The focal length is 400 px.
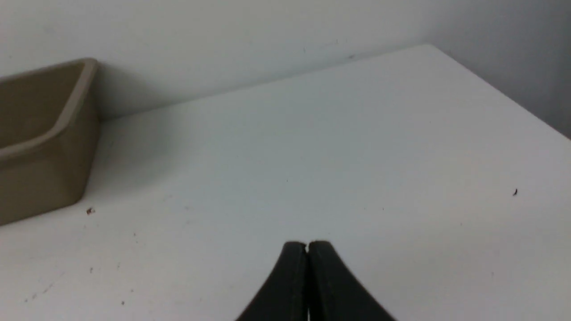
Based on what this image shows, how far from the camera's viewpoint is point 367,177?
37.5 cm

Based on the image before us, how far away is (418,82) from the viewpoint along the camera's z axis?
1.645 ft

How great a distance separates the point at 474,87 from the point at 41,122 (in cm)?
54.1

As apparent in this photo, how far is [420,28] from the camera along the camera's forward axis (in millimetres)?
585

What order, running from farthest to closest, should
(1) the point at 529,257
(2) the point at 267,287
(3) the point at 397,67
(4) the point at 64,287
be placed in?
(3) the point at 397,67, (4) the point at 64,287, (1) the point at 529,257, (2) the point at 267,287

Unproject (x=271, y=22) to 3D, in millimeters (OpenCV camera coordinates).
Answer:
(-30, -195, 543)

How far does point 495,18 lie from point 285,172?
0.420 m

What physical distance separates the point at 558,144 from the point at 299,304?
375 millimetres

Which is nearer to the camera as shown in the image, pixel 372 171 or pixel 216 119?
pixel 372 171

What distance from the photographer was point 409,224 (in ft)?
1.053

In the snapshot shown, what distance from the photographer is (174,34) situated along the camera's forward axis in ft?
1.724

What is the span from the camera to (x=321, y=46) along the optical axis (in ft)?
1.890

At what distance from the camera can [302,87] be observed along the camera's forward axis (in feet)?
1.784

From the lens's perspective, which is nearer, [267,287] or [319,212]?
[267,287]

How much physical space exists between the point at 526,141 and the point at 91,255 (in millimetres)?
405

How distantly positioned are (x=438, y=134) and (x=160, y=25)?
1.193ft

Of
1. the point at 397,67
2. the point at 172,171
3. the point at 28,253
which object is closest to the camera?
the point at 28,253

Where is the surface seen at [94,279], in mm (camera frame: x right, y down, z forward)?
(-162, 90, 330)

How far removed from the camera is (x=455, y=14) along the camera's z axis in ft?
1.897

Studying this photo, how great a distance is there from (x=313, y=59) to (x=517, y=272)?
1.330 ft

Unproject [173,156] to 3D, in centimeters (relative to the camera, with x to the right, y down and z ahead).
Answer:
(-13.7, -1.3, 46.0)

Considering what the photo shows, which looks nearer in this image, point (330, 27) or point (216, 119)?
point (216, 119)

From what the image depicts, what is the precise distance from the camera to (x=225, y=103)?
1.779 feet
